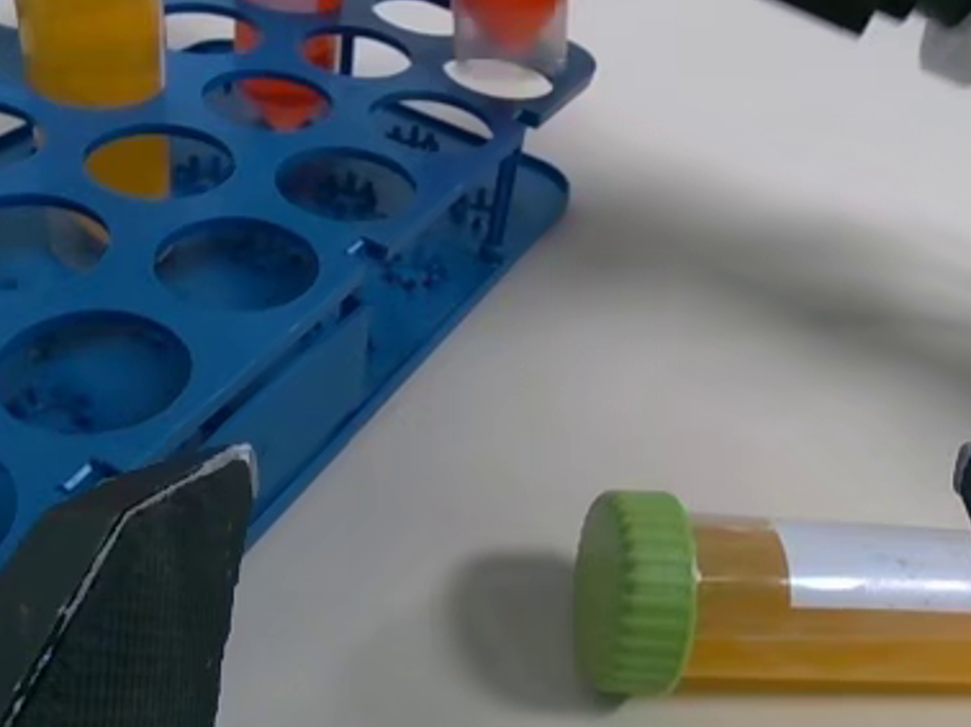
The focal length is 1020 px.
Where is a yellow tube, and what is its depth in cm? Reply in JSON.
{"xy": [823, 599], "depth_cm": 17.6}
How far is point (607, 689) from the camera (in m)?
0.17
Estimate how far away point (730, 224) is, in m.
0.30
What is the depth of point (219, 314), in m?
0.17
